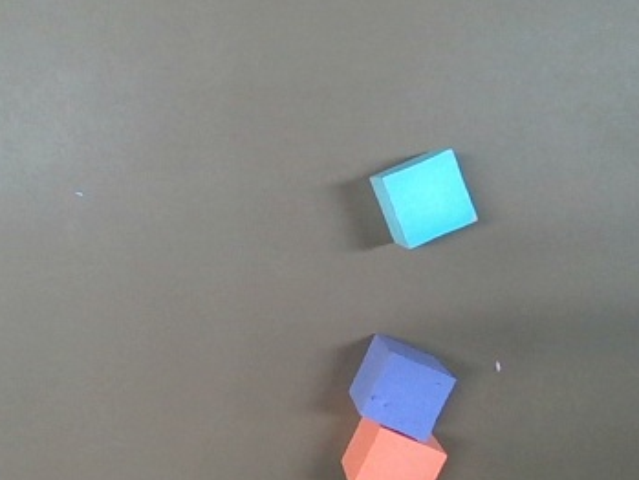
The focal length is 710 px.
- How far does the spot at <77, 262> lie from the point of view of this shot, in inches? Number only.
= 23.6
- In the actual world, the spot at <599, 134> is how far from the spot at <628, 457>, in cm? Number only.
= 29.7
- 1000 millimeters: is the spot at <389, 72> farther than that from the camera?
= nope
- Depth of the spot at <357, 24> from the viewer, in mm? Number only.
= 609
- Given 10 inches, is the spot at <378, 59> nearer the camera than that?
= nope
